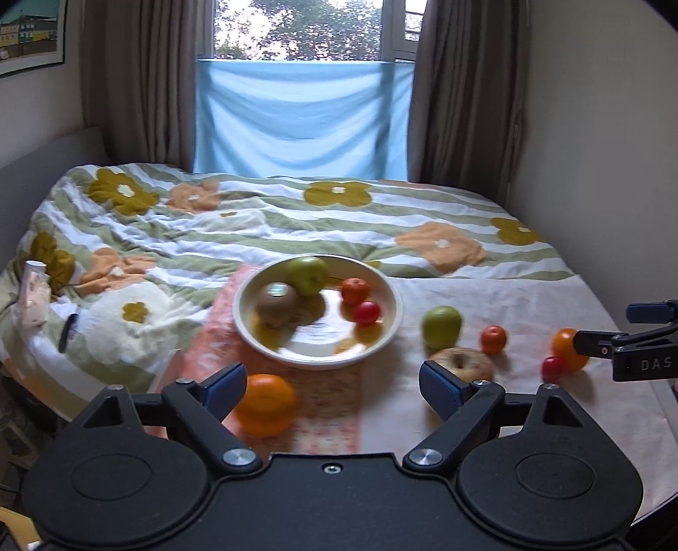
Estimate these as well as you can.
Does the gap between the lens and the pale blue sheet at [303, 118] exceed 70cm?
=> Yes
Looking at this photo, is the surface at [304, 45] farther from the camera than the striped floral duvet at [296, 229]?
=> Yes
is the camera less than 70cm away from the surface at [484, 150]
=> No
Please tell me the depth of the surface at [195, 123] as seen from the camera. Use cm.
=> Close to 136.0cm.
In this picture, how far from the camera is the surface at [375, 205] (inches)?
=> That's 43.9in.
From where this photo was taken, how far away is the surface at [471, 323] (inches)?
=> Roughly 15.6in from the viewpoint.
